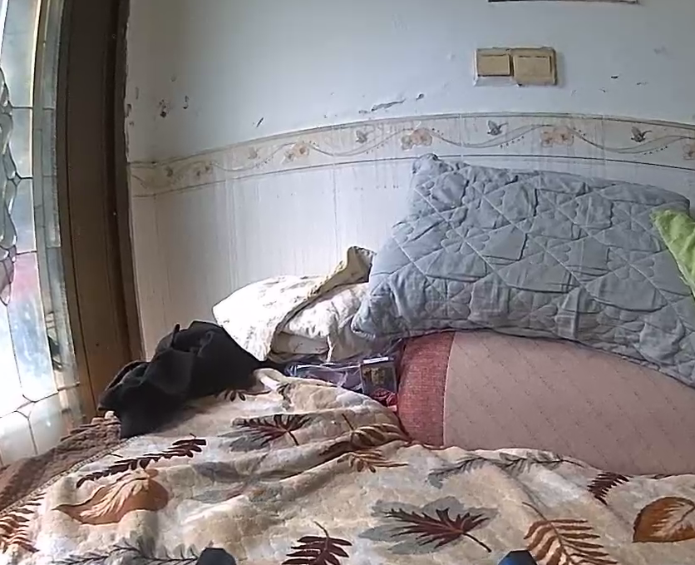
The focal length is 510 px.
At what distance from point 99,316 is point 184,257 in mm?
297

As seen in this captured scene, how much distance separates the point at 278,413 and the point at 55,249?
32.23 inches

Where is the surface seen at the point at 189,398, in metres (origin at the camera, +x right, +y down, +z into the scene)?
(-0.300, 0.210, 0.921)

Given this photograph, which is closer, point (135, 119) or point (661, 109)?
point (661, 109)

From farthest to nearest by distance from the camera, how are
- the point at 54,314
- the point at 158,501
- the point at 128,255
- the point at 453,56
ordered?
1. the point at 128,255
2. the point at 54,314
3. the point at 453,56
4. the point at 158,501

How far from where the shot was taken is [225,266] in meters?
1.377

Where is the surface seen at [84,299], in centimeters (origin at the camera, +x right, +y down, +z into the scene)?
(-71.6, 0.8, 127.7)

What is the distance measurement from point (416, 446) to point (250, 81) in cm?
103.2

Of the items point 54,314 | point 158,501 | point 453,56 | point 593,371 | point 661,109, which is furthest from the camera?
point 54,314

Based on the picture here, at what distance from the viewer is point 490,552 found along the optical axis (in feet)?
1.570

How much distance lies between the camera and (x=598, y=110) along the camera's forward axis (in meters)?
0.939

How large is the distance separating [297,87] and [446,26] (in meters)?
0.395

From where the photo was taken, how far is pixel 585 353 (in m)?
0.734

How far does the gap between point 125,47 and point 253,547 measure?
143.9cm

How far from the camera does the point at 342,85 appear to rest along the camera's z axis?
1.186 meters

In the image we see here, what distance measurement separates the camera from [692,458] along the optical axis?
621mm

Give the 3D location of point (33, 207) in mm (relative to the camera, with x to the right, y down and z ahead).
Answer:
(-788, -243, 1130)

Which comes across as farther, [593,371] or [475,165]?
[475,165]

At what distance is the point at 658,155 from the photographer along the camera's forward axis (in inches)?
35.10

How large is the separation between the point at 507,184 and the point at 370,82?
437mm

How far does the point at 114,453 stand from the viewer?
74.5cm

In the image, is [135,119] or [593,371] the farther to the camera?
[135,119]

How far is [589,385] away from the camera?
28.20 inches
